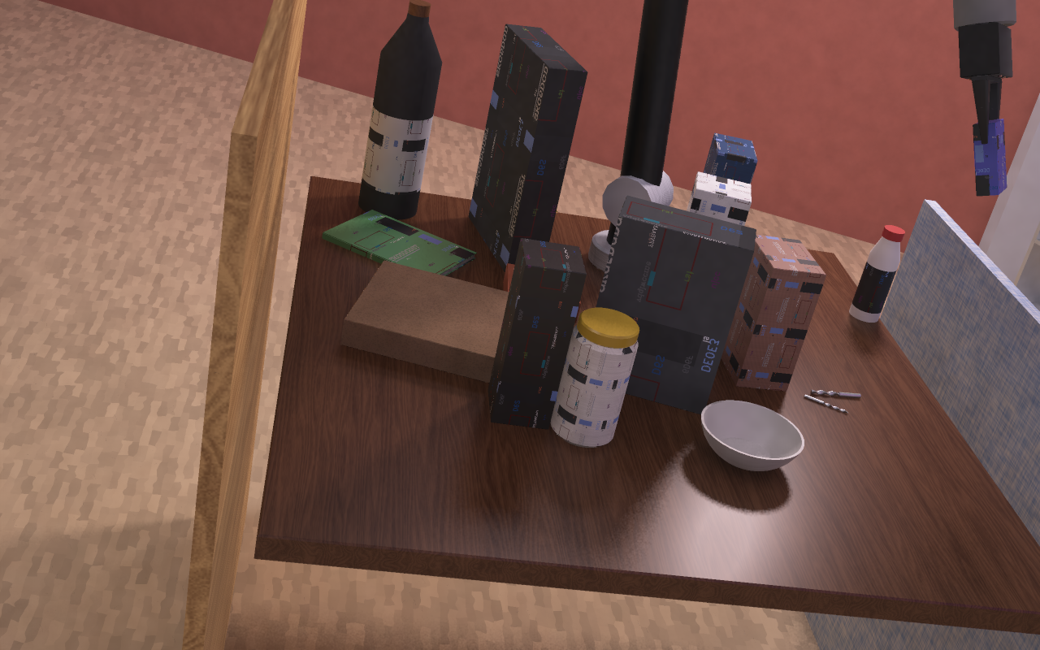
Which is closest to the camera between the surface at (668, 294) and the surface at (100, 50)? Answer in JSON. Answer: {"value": "surface at (668, 294)"}
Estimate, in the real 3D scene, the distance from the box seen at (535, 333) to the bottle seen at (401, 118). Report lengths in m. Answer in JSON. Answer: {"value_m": 0.5}
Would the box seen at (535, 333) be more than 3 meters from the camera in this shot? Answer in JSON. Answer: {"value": false}
